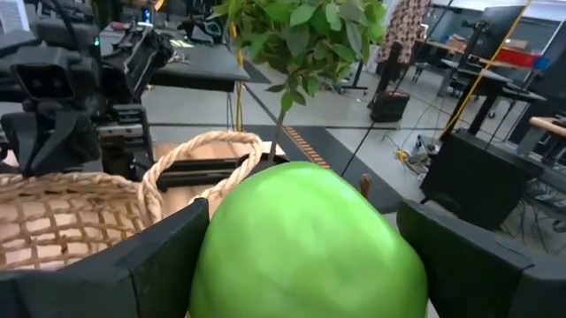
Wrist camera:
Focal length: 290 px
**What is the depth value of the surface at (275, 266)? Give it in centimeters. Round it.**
7 centimeters.

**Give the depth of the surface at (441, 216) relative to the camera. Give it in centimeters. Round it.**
9 centimeters.

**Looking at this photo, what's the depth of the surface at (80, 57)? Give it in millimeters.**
303 millimeters.

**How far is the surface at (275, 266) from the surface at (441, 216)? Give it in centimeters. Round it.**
5 centimeters.

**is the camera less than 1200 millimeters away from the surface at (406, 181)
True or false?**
False.

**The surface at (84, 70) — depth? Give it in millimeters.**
303 millimeters.

